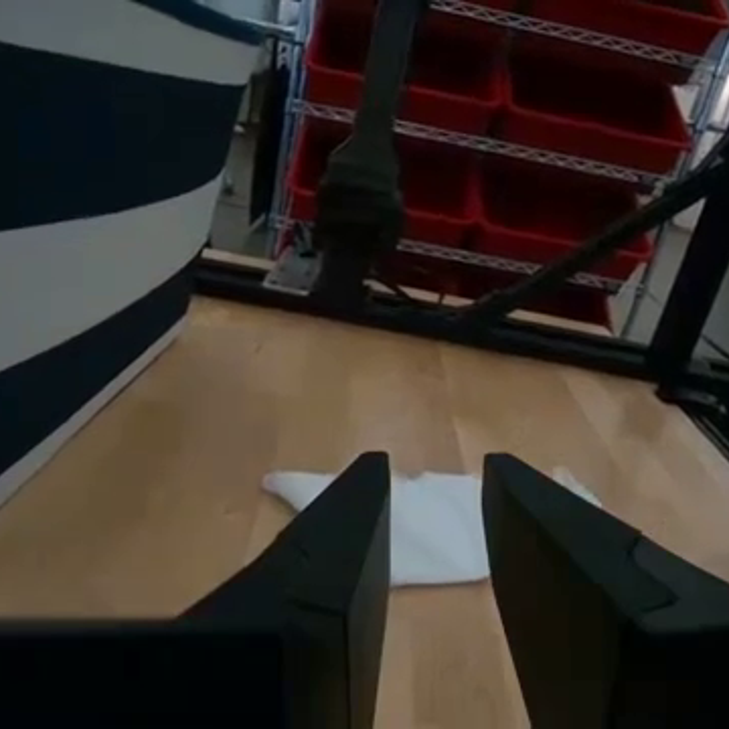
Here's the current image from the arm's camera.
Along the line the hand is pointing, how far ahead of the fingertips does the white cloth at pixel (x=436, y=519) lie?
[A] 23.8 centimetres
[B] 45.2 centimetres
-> A
